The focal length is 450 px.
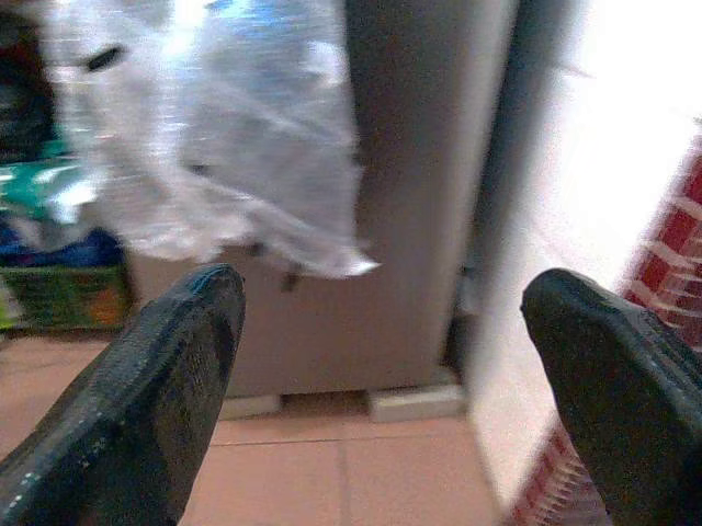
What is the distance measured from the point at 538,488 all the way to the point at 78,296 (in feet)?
3.249

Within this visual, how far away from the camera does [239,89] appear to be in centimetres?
53.7

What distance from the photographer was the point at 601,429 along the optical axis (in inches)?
2.99

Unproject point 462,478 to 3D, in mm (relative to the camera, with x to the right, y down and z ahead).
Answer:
(222, 438, 878)

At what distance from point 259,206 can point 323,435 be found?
0.555 m

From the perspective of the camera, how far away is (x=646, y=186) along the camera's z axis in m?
0.476

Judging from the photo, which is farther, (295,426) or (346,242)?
(295,426)

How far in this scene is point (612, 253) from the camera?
0.526 m

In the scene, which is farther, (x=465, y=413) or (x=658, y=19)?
(x=465, y=413)

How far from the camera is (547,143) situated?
0.668m

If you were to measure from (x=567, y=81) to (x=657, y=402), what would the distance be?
675 millimetres

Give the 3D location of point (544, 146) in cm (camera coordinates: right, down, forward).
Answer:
(29.6, -16.8, 67.9)

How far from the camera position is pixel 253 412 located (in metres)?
0.963

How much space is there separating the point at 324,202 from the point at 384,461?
0.565 metres

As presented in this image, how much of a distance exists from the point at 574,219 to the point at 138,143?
1.890 ft

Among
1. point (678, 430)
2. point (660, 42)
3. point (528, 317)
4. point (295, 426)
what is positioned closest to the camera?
point (678, 430)

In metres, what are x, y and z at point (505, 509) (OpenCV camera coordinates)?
(0.277, 0.451, 0.793)

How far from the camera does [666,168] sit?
0.450m

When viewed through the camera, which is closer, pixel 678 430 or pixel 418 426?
pixel 678 430

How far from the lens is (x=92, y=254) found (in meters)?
0.991

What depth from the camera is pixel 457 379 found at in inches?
39.90

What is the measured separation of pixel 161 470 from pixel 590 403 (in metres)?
0.071

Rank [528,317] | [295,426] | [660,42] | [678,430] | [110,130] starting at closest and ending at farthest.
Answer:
1. [678,430]
2. [528,317]
3. [660,42]
4. [110,130]
5. [295,426]
